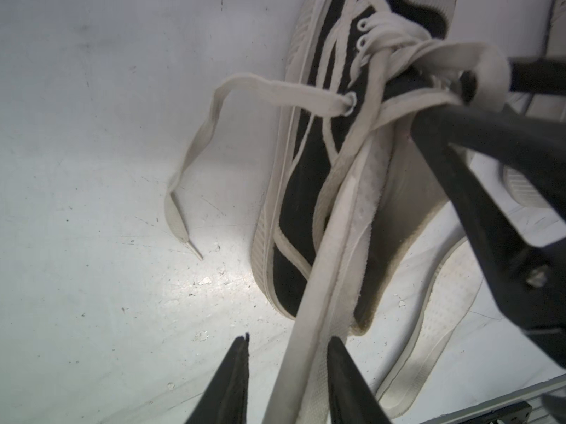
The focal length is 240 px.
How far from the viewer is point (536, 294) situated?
79 millimetres

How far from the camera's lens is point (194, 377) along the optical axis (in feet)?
0.669

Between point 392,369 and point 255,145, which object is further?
point 392,369

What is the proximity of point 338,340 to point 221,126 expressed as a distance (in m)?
0.136

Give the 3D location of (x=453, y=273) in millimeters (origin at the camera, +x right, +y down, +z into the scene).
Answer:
(184, 62, 259)

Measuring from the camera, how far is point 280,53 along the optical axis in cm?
15.8

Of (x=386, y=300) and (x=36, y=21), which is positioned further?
(x=386, y=300)

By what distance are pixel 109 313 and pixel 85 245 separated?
5.0 centimetres

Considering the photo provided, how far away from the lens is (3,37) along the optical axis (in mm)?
118

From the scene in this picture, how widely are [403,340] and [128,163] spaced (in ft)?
1.036

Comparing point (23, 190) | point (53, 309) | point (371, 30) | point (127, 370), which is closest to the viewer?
point (371, 30)

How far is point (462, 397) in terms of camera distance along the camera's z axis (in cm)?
35.2

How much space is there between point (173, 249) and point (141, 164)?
0.058 m

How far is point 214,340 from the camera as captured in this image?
0.657 ft

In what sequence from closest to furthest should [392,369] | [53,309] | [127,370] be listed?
[53,309] → [127,370] → [392,369]

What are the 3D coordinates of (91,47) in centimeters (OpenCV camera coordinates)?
(-10.4, -8.4, 12.9)

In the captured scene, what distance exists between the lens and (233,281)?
0.627 ft

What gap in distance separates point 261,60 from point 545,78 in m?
0.136

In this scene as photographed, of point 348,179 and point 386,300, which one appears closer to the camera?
point 348,179

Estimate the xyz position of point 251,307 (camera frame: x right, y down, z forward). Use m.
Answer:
(-0.027, 0.076, 0.203)

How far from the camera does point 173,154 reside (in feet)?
0.506

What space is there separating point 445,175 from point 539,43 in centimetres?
25.2

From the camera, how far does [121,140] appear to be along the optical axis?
0.472 feet
